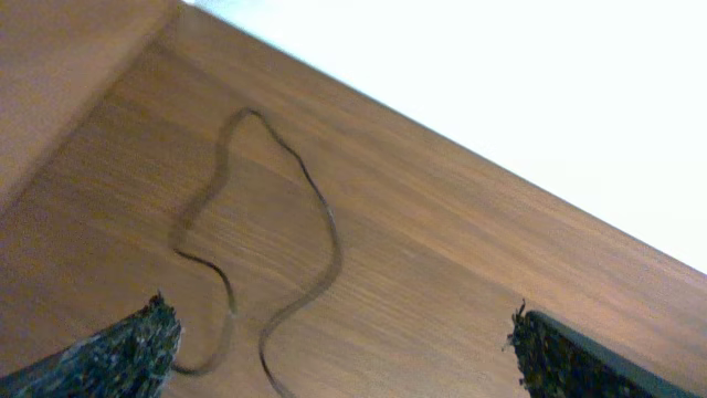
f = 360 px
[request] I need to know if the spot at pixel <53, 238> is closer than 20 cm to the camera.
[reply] No.
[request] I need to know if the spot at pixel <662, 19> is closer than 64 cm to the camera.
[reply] Yes.
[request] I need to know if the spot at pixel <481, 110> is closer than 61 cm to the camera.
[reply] Yes.
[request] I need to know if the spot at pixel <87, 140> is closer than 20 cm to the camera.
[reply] No.
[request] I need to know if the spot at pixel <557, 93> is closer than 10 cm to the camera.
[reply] No.
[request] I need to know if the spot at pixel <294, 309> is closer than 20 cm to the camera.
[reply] No.
